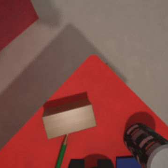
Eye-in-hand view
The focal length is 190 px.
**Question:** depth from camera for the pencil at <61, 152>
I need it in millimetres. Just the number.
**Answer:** 389

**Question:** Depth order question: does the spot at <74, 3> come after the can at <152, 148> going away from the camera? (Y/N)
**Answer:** Y

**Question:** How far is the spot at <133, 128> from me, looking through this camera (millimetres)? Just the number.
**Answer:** 392

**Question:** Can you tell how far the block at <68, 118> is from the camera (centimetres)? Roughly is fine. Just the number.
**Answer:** 33

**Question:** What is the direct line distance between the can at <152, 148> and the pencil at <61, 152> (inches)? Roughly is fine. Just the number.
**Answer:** 7

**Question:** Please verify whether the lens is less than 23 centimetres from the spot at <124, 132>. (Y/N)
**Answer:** N

